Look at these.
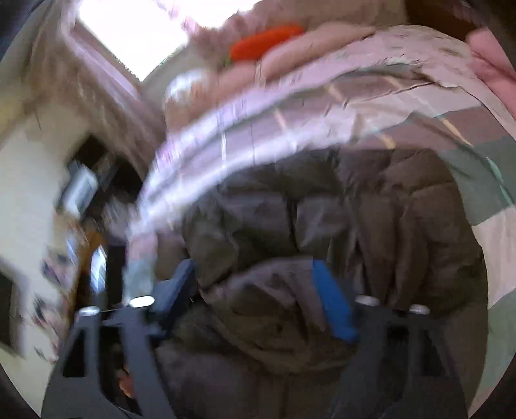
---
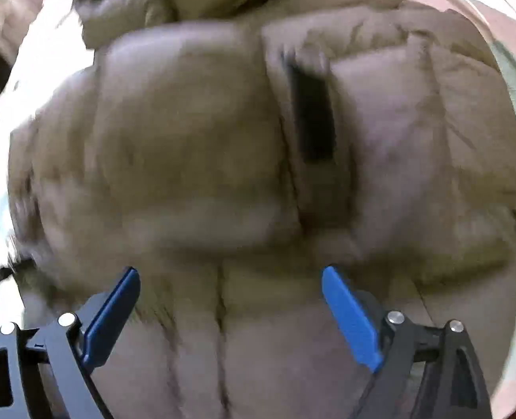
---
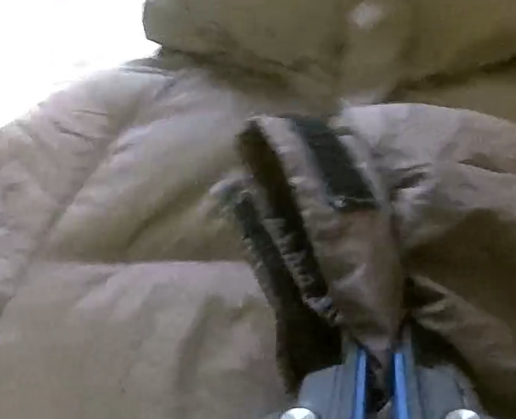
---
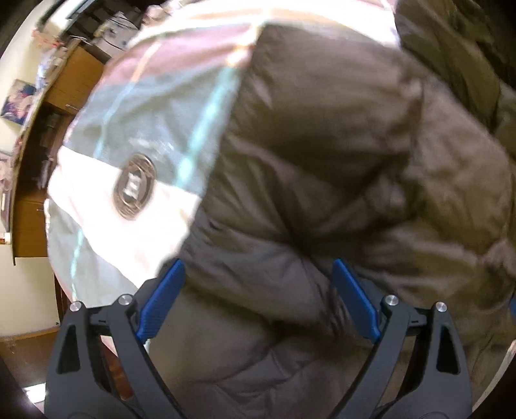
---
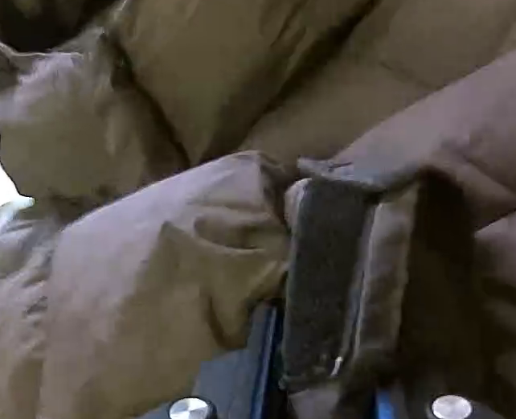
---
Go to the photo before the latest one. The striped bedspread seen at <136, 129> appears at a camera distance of 21.8 centimeters.
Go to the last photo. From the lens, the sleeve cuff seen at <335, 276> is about 8.9 centimeters away.
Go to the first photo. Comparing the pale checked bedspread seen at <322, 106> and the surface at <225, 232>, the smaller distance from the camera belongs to the surface at <225, 232>.
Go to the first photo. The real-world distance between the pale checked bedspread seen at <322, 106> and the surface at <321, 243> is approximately 46.9 centimeters.
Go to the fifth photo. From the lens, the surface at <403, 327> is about 8.5 centimeters away.
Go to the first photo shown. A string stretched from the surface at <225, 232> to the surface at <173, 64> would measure 149.7 centimeters.
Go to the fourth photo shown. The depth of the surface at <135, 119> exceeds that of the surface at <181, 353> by 6.3 centimeters.
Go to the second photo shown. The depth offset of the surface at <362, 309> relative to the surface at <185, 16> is -11.8 centimeters.
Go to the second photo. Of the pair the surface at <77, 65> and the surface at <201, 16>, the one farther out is the surface at <77, 65>.
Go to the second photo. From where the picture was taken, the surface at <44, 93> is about 32.7 centimeters away.
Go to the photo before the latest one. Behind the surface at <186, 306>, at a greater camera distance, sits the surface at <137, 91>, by 6.3 centimeters.
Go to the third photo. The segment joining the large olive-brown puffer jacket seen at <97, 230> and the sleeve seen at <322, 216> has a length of 13.2 centimeters.
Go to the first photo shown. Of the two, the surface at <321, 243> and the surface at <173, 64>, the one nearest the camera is the surface at <321, 243>.
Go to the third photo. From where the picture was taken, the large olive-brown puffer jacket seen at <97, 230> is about 19.2 centimeters away.
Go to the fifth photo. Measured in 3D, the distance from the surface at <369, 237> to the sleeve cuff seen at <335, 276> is 1.0 centimeters.
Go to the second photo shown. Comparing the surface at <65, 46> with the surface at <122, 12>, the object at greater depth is the surface at <65, 46>.
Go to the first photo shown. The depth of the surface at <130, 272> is 59.7 centimeters.
